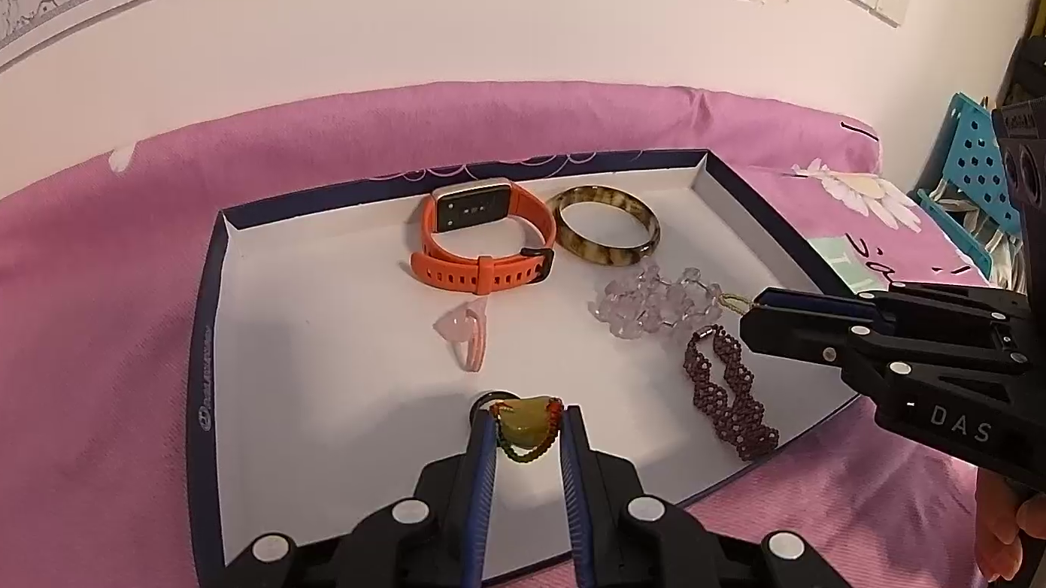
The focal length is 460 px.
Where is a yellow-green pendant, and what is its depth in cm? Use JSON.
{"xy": [524, 422], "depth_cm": 12.3}
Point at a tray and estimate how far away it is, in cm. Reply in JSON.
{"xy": [208, 347], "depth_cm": 14.7}
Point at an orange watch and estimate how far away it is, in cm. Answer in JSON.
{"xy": [482, 241], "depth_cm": 23.3}
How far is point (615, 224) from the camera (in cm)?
25.9
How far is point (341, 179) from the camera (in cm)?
27.5
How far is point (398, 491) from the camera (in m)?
0.14
